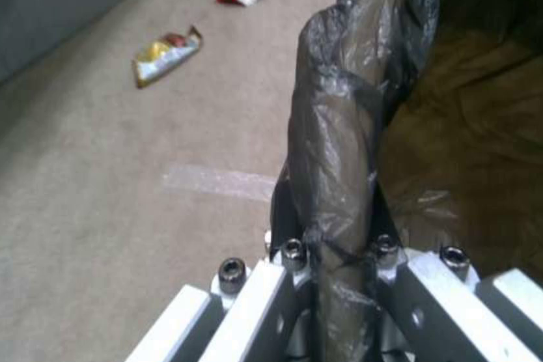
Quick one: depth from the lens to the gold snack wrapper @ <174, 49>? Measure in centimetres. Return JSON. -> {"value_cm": 76}
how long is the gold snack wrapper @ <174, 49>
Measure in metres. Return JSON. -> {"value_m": 0.18}
